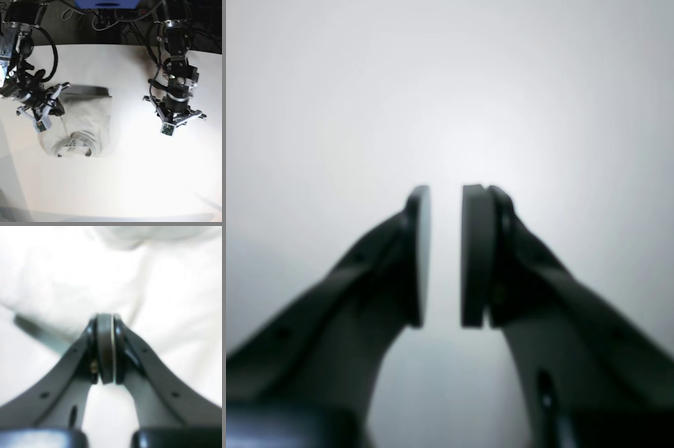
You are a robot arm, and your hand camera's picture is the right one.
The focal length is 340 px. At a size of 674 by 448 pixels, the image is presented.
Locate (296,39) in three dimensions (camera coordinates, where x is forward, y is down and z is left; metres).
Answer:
(0.311, -0.170, 0.142)

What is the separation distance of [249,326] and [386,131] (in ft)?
0.583

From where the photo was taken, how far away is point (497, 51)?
221 mm

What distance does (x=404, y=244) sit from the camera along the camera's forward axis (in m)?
0.092

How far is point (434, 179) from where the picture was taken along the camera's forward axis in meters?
0.218

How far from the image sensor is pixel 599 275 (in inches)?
6.64

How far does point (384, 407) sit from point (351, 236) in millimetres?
110

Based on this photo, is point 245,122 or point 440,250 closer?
point 440,250

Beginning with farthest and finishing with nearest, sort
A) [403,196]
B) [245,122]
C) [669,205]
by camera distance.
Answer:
[245,122], [403,196], [669,205]

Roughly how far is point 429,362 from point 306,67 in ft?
0.857

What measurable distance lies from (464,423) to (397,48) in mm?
254

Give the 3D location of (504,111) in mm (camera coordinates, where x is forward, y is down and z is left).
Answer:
(209, -69, -34)

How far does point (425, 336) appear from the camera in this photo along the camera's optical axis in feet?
0.649

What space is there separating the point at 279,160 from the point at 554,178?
0.722ft

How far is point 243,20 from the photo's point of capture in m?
0.359

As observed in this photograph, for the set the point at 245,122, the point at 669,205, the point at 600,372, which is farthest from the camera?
the point at 245,122

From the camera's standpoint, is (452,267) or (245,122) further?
(245,122)

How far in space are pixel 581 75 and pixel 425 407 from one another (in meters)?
0.208

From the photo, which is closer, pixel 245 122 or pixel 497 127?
pixel 497 127

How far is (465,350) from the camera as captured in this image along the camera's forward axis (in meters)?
0.187

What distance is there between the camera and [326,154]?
259 millimetres

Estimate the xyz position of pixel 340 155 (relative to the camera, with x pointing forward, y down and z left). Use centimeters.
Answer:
(25.2, -5.1, 8.1)

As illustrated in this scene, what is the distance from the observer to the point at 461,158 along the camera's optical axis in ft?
0.703
